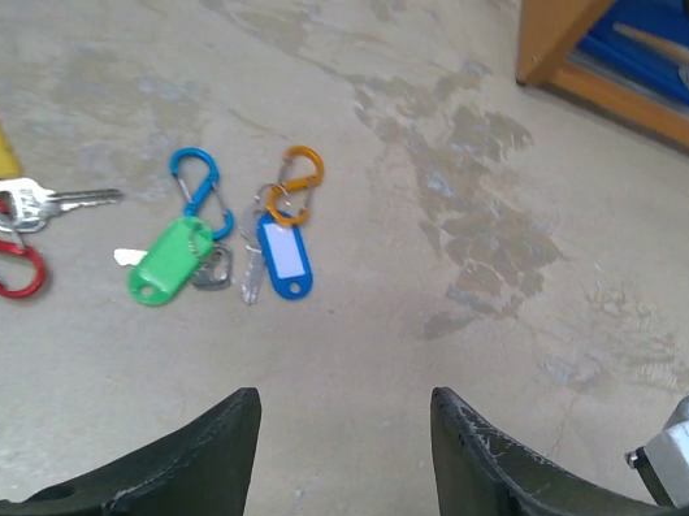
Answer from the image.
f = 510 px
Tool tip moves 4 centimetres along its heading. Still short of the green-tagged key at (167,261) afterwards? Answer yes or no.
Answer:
Yes.
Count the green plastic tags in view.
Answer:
Just one
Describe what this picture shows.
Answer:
Several sets of keys with colourful carabiner clips and plastic tags lie on a worn, pale floor in front of two dark gripper fingers, with part of a wooden object holding something blue at the top right.
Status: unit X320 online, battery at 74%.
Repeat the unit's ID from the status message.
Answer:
X320
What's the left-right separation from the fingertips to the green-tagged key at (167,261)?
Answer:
8.7 centimetres left or so.
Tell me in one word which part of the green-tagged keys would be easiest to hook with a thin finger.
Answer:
Carabiner
